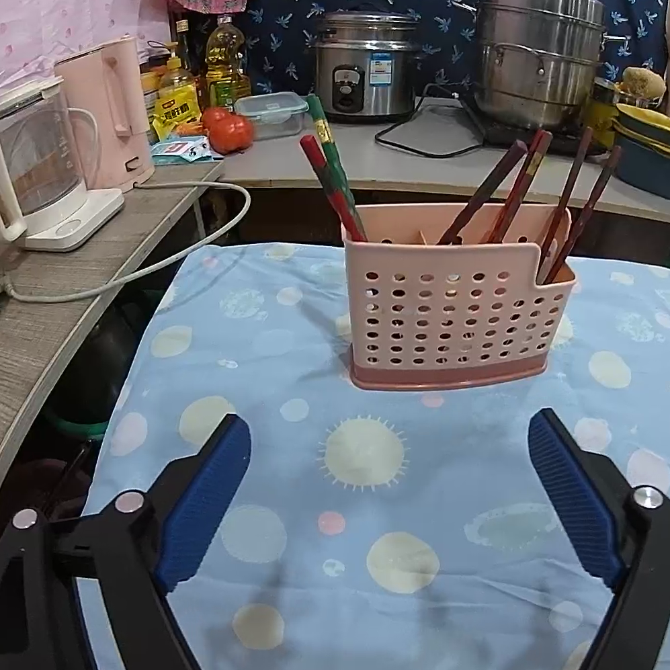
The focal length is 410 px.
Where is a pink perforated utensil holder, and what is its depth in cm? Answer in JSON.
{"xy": [458, 315], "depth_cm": 31.1}
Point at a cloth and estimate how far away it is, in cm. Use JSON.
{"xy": [391, 579], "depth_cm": 22.8}
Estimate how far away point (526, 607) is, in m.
0.21
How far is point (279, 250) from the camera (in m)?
0.53
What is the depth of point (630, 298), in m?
0.46
